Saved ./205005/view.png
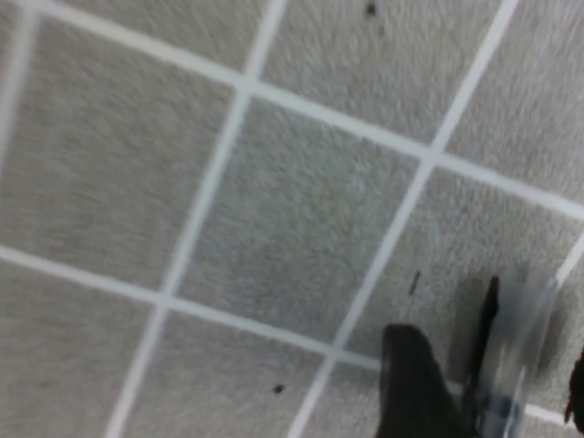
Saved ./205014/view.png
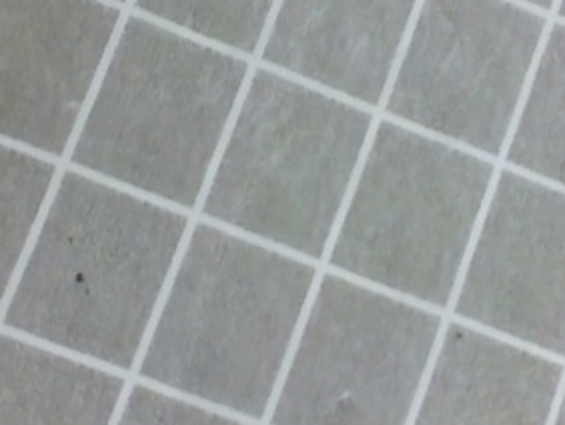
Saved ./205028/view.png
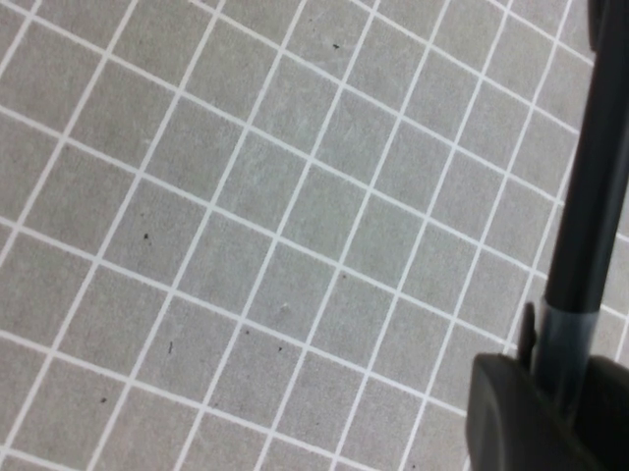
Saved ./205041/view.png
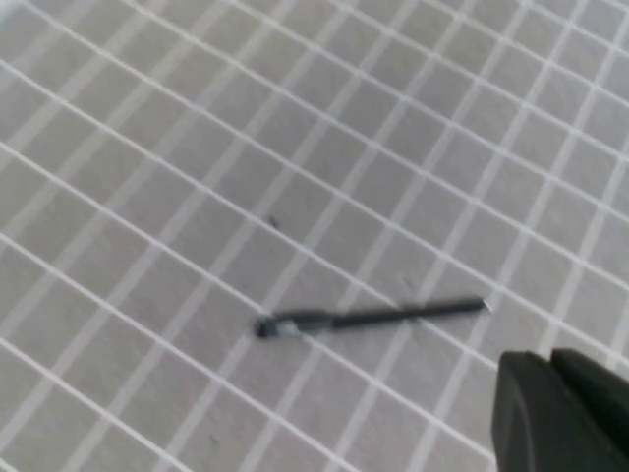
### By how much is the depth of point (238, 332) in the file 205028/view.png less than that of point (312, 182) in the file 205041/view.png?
89 mm

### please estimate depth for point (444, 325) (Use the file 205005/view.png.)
108 mm

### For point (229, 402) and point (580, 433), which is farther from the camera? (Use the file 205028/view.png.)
point (229, 402)

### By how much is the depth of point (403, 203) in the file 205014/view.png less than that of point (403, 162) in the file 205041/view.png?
66 mm

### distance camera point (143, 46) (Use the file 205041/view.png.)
419 mm

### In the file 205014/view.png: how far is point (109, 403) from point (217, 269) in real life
46 mm

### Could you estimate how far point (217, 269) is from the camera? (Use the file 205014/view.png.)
332 mm

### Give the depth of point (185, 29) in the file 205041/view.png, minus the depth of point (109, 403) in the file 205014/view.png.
109 mm

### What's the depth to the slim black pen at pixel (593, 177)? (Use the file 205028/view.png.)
85 mm

